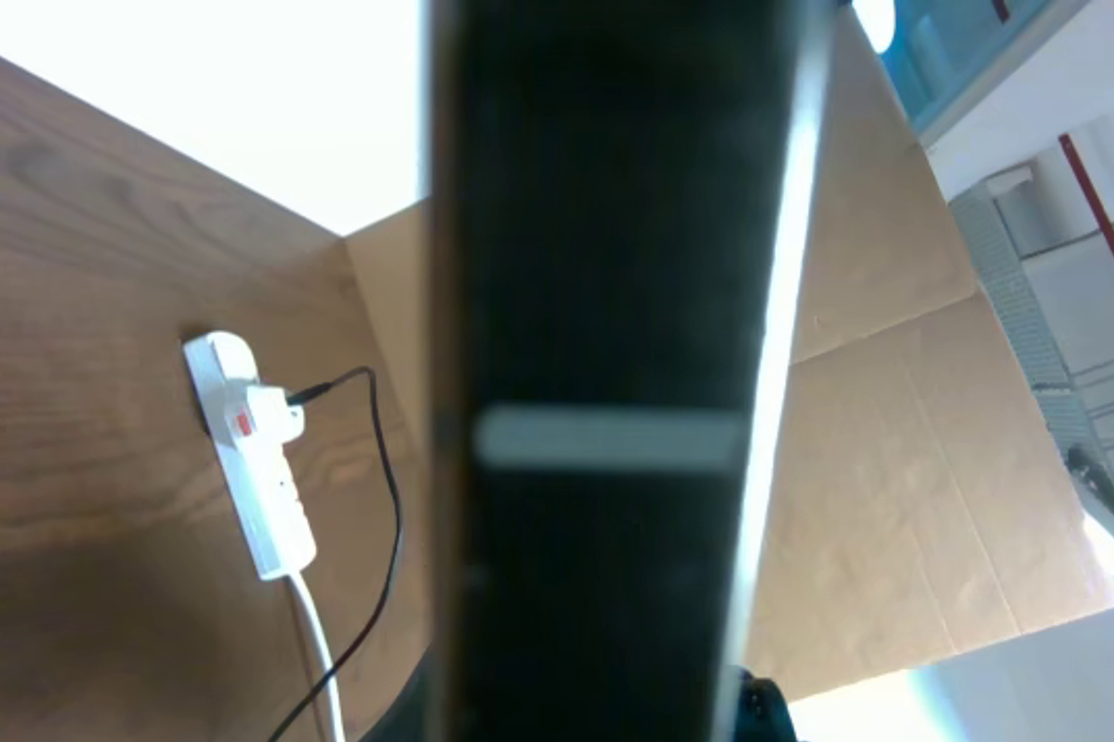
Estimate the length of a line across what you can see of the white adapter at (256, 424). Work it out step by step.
True span ≈ 20.4 cm
Opposite edges: (225, 332), (305, 564)
Span in the image = √((305 - 225)² + (564 - 332)²) = 245 px
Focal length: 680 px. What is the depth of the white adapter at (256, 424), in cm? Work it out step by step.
Depth = focal length · true span / span in the image = 680 · 20.4 / 245 = 56.6 cm
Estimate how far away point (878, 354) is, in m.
0.848
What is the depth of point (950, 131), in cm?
224.8
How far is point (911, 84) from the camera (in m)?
2.851
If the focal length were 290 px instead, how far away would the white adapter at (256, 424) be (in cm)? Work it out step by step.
Depth = focal length · true span / span in the image = 290 · 20.4 / 245 = 24.1 cm
